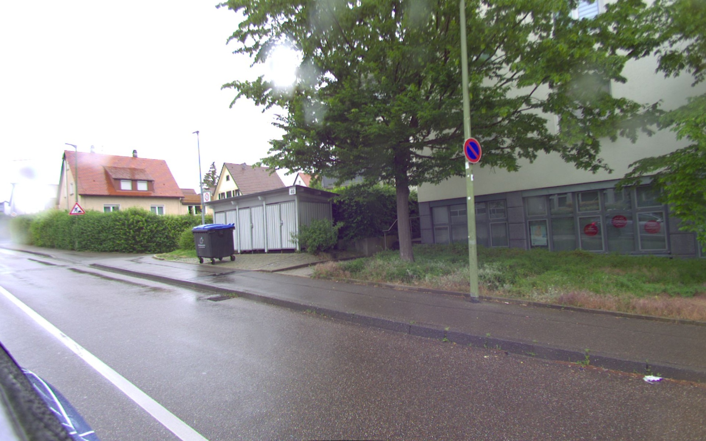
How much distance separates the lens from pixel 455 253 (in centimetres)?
1087

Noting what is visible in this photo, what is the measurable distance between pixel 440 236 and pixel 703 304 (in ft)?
28.1

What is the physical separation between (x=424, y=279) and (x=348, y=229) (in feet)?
22.5

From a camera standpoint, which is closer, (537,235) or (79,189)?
(537,235)

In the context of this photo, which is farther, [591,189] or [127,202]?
[127,202]

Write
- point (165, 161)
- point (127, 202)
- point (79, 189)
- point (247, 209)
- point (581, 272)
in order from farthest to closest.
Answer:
1. point (165, 161)
2. point (127, 202)
3. point (79, 189)
4. point (247, 209)
5. point (581, 272)

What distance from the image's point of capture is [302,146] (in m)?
8.73

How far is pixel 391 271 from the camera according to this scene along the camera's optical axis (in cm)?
829

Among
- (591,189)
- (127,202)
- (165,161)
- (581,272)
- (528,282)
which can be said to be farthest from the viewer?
(165,161)

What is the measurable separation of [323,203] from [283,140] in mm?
4109

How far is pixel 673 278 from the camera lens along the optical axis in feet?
21.2

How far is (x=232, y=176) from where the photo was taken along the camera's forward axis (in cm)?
5390

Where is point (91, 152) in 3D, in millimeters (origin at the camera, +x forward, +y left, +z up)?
(41873, 29278, 7410)

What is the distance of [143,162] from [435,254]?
45391 millimetres

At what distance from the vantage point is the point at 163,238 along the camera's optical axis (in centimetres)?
2217

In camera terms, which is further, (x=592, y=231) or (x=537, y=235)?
(x=537, y=235)

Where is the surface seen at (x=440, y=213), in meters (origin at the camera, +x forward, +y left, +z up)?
(13.46, -3.42, 0.22)

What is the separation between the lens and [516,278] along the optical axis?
6.85m

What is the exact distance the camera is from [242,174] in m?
55.6

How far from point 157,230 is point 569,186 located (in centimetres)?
2107

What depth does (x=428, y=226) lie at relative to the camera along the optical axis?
13.3m

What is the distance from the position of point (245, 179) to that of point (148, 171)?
44.5 ft

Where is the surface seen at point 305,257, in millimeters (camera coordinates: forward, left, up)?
(11951, 1370, -1206)
